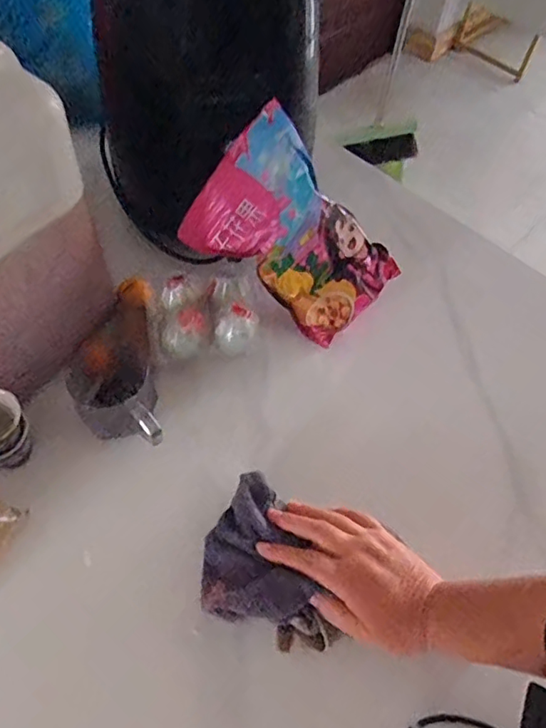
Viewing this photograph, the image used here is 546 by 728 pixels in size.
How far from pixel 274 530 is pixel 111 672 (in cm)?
17.6

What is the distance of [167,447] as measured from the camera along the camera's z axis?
546 millimetres

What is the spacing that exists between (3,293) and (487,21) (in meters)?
2.391

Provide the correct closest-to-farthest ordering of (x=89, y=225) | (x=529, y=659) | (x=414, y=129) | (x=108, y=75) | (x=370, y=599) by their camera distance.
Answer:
(x=529, y=659)
(x=370, y=599)
(x=89, y=225)
(x=108, y=75)
(x=414, y=129)

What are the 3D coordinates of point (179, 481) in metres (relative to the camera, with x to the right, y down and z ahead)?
(-0.090, 0.114, 0.537)

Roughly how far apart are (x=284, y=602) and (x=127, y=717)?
152 mm

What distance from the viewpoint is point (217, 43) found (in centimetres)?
56.0

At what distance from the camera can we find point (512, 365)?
27.34 inches

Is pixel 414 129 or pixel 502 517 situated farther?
pixel 414 129

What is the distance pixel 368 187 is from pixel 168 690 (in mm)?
626

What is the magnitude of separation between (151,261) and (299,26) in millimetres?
303

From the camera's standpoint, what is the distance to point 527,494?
21.98 inches

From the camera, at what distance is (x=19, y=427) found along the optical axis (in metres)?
0.508

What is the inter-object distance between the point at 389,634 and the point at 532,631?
0.105 metres

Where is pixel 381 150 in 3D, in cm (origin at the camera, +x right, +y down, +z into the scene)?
(35.6, -69.9, 182.4)

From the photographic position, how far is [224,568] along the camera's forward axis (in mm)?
476

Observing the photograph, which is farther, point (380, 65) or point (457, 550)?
point (380, 65)

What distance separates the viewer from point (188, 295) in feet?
1.940

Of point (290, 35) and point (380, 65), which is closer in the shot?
point (290, 35)

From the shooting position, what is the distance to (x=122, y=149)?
646mm

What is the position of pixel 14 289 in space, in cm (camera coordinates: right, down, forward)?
(-21.9, -6.3, 47.3)

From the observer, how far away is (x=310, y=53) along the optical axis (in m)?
0.580

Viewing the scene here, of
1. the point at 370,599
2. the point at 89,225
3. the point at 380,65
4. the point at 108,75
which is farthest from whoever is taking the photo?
the point at 380,65
